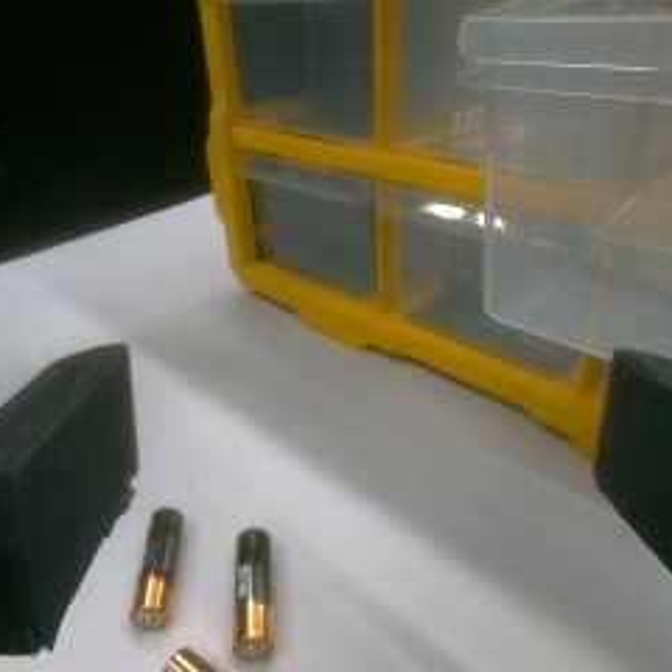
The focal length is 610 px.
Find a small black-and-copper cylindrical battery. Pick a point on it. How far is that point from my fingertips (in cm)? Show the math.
Where the fingertips would meet: at (357, 371), depth ≈ 11.2 cm
Small black-and-copper cylindrical battery: at (161, 561), depth ≈ 23.3 cm
Ahead = object depth − fingertip depth = 23.3 − 11.2 = 12.1 cm
Right of the fingertips ≈ -6.6 cm
Down from the fingertips ≈ 8.0 cm
Total distance = √(ahead² + right² + down²) = √(12.1² + (-6.6)² + 8.0²) = 15.9 cm
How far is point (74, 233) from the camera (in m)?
0.576
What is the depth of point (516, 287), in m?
0.159
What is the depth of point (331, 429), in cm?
31.1
